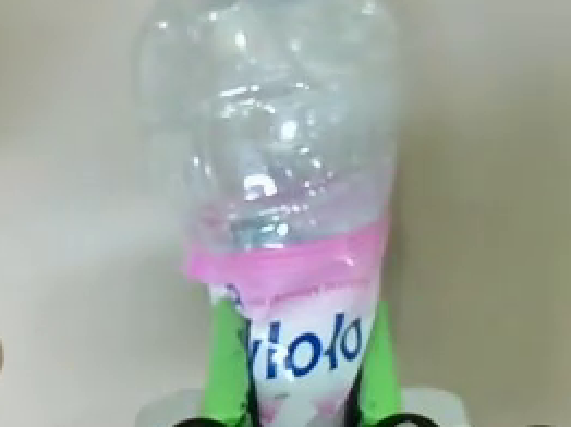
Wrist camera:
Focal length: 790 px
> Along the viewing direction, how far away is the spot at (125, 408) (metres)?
0.197 metres.
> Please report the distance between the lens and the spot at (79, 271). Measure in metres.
0.190 metres.
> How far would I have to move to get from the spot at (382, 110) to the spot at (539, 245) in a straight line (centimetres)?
6.7 centimetres.
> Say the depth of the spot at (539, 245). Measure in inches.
7.1 inches.
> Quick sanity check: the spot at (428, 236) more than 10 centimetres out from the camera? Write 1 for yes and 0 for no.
1
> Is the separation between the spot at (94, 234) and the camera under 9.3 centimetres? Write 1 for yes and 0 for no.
0
